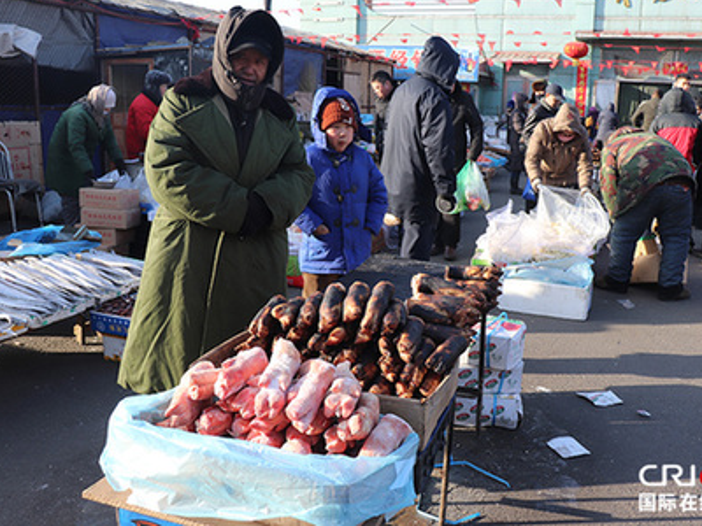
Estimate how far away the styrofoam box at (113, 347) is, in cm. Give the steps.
Opposite edges: (113, 335), (113, 361)
Actual size ≈ 18.8 cm
Size in the image = 361 − 335 = 26 px
Focal length ≈ 640 px
Distance = focal length × actual size / size in the image = 640 × 18.8 / 26 = 462.8 cm
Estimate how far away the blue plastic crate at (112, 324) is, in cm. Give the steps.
Opposite edges: (90, 320), (128, 326)
Actual size ≈ 29.0 cm
Size in the image = √((128 − 90)² + (326 − 320)²) = 38 px
Distance = focal length × actual size / size in the image = 640 × 29.0 / 38 = 488.4 cm
